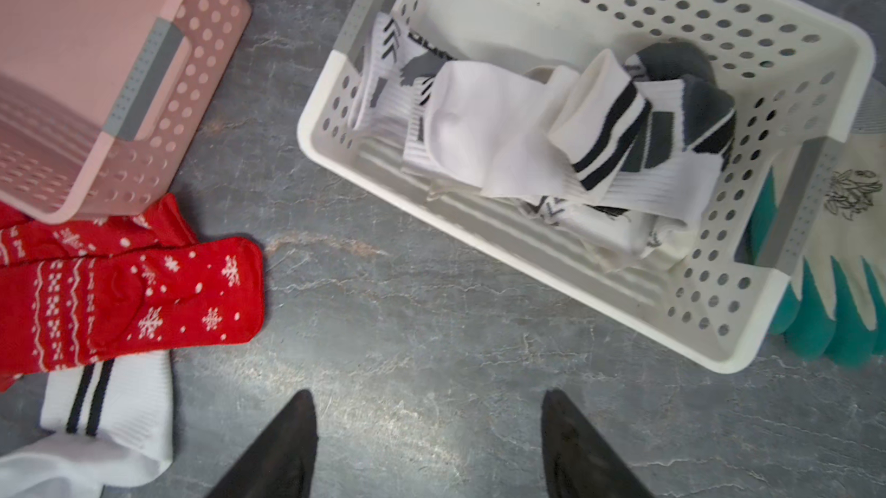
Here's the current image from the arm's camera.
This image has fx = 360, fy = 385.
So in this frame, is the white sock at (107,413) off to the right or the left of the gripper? left
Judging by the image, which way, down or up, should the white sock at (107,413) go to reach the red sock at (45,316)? up
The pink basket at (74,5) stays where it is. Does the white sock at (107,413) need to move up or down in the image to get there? up
